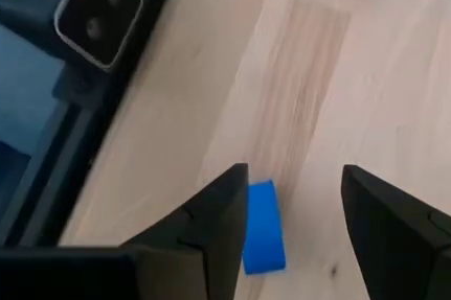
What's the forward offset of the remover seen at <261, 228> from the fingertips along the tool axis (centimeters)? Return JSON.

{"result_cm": 1.9}

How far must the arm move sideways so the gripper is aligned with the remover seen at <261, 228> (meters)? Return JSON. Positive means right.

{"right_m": -0.013}

